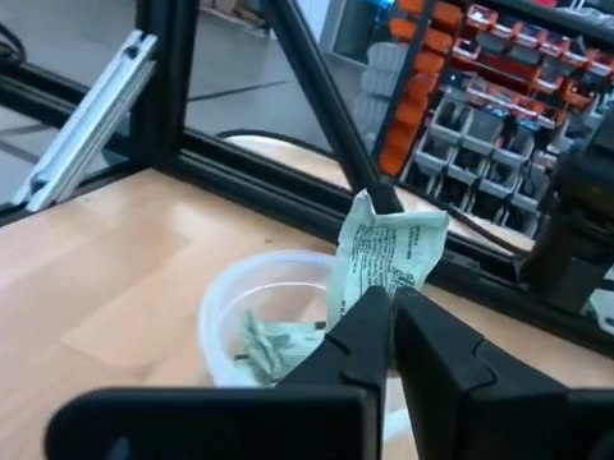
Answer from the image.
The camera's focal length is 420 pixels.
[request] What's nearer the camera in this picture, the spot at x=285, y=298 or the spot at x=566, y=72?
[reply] the spot at x=285, y=298
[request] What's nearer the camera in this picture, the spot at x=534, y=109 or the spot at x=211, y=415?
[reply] the spot at x=211, y=415
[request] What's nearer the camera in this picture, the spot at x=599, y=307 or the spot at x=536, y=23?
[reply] the spot at x=599, y=307
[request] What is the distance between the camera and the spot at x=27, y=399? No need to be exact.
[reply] approximately 18cm
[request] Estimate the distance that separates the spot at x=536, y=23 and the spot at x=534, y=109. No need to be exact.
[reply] approximately 34cm
